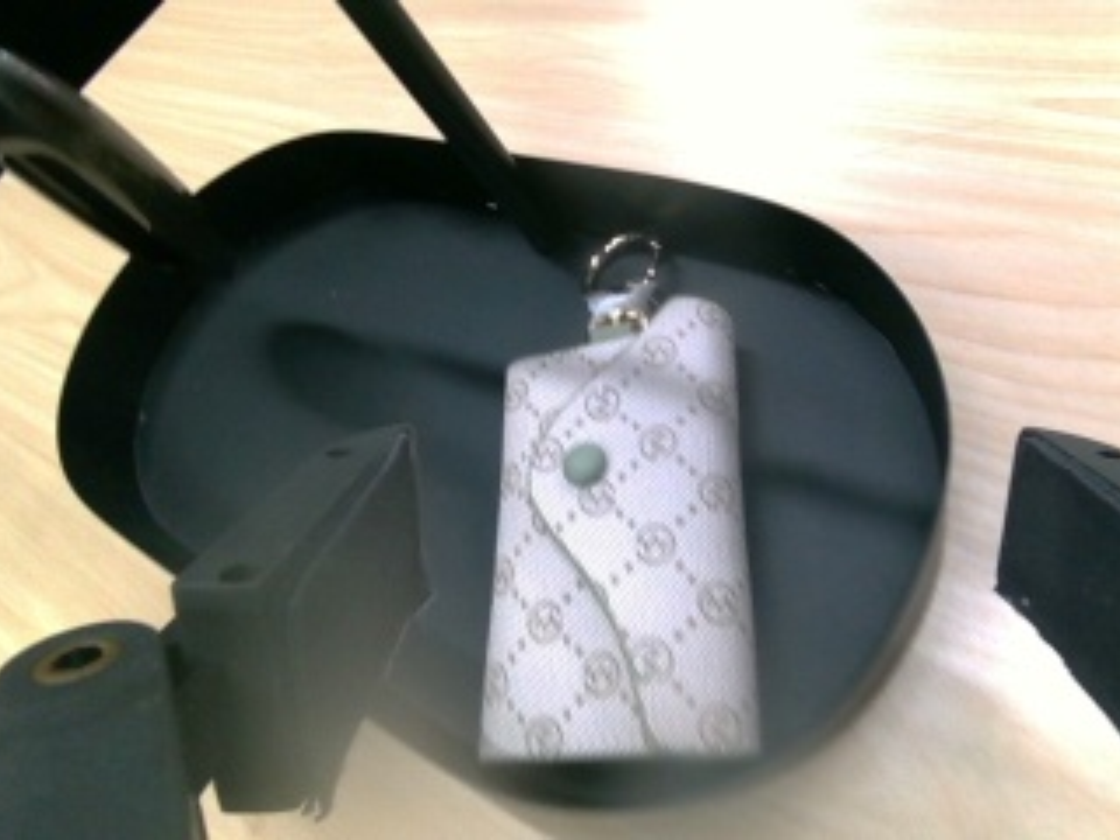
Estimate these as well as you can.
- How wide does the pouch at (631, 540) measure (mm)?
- Around 58 mm, I'd say.
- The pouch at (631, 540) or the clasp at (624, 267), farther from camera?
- It would be the clasp.
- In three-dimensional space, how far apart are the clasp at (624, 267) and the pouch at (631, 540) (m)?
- About 0.100 m, straight-line.
